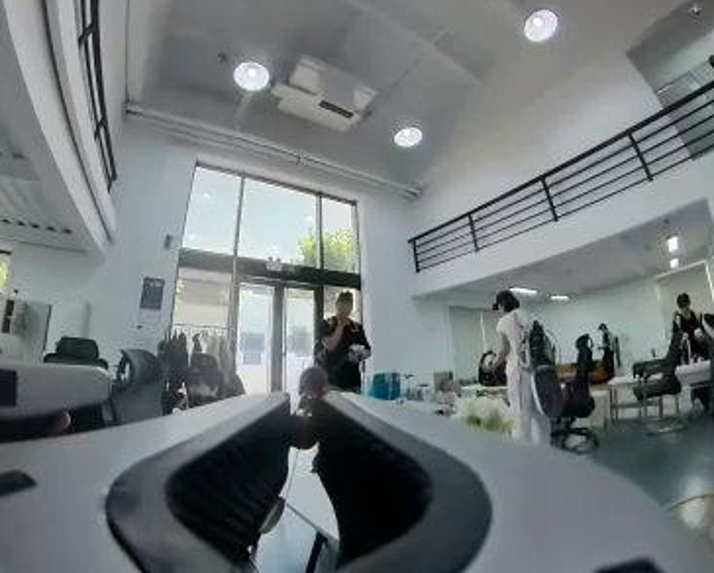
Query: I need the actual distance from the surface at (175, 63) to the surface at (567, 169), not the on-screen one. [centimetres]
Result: roughly 682.9 cm
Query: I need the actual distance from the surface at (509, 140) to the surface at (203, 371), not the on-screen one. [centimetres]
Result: roughly 590.0 cm
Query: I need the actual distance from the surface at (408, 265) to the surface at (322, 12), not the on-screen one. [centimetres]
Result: roughly 520.0 cm
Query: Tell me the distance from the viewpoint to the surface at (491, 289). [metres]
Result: roughly 6.053 m
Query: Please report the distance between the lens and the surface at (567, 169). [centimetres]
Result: roughly 401.8 cm
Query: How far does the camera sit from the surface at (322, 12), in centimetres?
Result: roughly 354.4 cm
